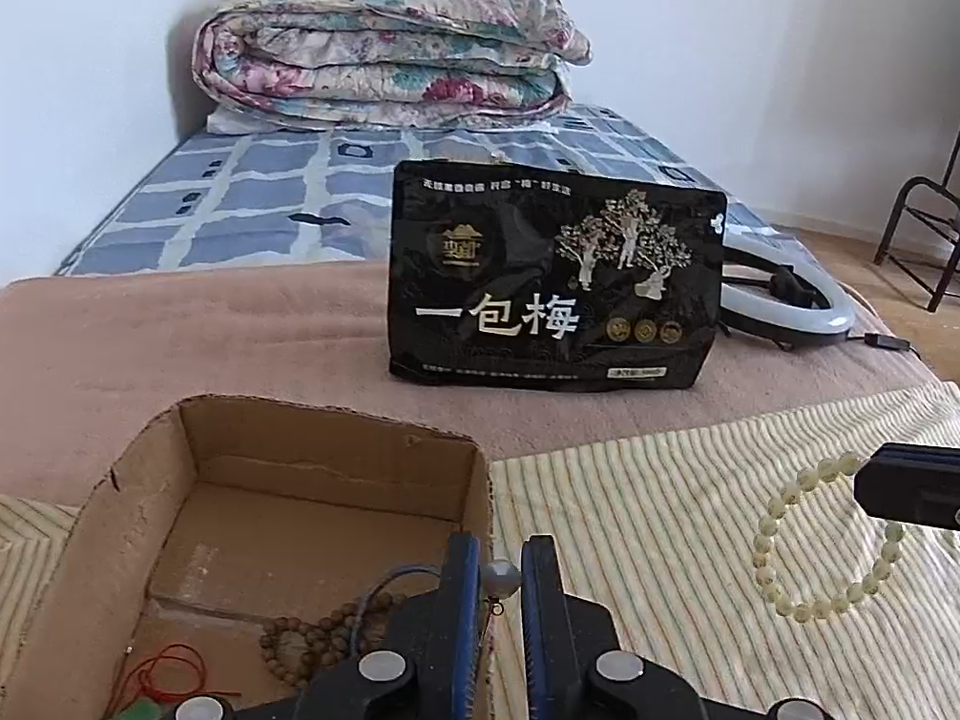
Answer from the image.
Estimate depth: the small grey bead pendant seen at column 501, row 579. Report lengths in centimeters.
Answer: 11.8 cm
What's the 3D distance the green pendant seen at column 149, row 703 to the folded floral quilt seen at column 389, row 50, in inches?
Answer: 41.5 in
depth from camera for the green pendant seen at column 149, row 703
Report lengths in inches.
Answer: 7.9 in
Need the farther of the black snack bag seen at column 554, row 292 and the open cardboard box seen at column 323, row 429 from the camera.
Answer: the black snack bag
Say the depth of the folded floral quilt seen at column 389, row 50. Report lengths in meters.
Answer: 0.918 m
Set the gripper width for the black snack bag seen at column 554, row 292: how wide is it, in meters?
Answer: 0.153 m
